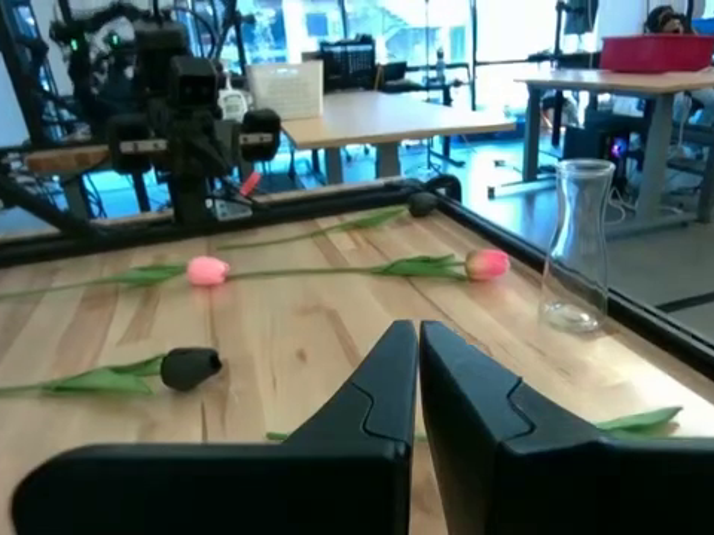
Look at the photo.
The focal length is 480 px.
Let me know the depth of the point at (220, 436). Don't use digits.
One foot
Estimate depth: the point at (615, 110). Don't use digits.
Eleven feet
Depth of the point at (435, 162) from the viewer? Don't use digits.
Twelve feet
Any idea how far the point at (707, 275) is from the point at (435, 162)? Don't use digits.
Seven feet
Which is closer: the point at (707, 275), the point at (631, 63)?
The point at (707, 275)
